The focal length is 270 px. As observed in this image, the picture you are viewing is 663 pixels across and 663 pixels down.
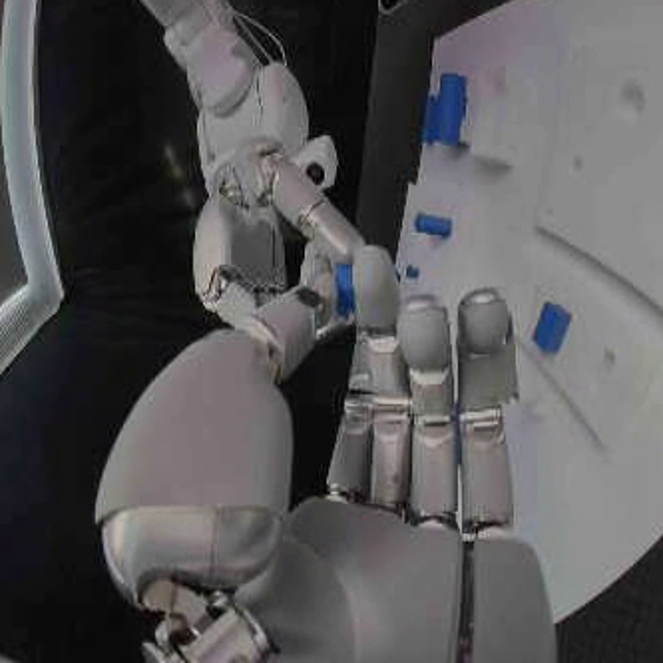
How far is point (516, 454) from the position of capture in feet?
0.563

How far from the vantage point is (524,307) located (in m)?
0.170

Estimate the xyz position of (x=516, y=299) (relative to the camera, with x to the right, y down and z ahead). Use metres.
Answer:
(0.143, -0.021, 0.179)

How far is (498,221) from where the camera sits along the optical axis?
0.200 m

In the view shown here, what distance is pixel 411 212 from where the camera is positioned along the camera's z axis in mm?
352

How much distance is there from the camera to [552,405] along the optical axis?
0.144 m

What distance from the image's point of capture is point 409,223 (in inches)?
14.12

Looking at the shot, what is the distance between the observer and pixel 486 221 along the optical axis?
21.5 cm

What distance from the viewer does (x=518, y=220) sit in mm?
177

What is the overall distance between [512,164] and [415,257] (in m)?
0.176

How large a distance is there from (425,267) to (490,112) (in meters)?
0.166

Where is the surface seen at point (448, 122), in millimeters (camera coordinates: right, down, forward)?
(119, -168, 224)

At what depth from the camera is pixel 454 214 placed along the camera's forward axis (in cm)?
26.1

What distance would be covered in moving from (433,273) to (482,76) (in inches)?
7.06

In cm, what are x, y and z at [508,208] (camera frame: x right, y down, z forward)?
(14.8, -8.3, 18.7)

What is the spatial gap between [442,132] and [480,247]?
0.337ft
